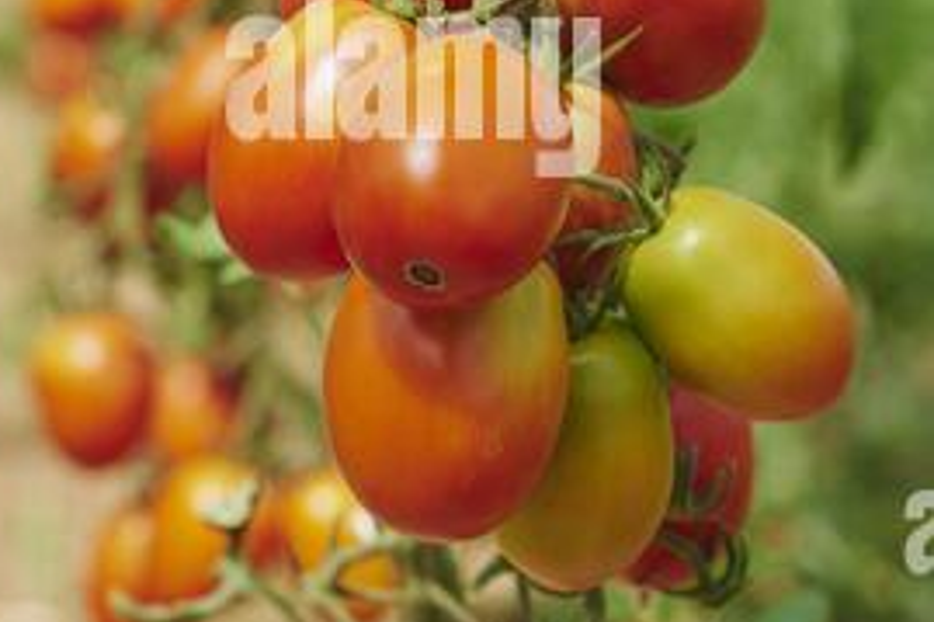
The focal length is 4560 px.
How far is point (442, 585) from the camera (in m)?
0.90
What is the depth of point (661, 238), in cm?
74.5
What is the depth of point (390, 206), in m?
0.68
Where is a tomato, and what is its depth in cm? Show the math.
Pixel: (598, 470)
Edges: (560, 588), (637, 338)
Size in the image = √((637 − 560)² + (588 − 338)²) = 262 px
Physical size ≈ 4.2 cm
Depth = focal length × physical size ÷ size in the image = 4560 × 4.2 ÷ 262 = 73.1 cm
